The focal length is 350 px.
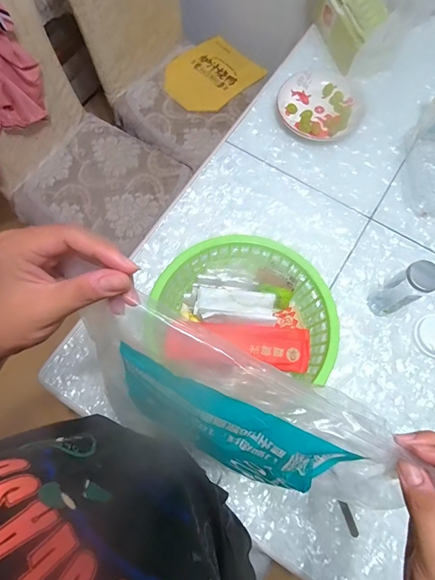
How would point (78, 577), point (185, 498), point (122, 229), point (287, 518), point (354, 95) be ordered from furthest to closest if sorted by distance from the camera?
point (122, 229)
point (354, 95)
point (287, 518)
point (185, 498)
point (78, 577)

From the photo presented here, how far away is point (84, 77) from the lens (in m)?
1.674

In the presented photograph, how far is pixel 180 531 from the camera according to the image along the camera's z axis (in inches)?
11.88

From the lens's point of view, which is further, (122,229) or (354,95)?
(122,229)

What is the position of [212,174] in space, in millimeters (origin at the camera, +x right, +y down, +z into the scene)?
(-12, -266, 813)

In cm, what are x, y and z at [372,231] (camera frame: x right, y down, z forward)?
(34.1, -12.8, 77.2)

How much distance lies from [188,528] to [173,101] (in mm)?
1292

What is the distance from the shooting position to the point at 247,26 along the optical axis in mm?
2163

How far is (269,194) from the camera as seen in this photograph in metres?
0.799

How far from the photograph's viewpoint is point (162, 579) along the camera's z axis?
0.777ft

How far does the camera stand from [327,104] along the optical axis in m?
0.852

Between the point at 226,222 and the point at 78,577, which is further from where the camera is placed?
the point at 226,222

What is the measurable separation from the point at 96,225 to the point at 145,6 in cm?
73.4

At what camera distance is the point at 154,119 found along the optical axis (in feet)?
4.035

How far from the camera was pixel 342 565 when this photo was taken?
582 millimetres

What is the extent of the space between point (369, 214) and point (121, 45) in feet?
3.227

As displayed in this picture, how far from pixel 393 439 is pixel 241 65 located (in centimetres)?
139.5

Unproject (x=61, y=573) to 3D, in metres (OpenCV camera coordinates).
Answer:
(-0.091, 0.164, 0.204)

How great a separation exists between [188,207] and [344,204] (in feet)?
1.153

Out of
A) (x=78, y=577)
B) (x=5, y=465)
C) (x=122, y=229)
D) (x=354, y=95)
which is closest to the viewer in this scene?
(x=78, y=577)

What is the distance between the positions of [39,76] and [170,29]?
0.542 metres

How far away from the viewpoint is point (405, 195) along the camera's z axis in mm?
792

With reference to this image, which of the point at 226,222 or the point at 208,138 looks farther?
the point at 208,138
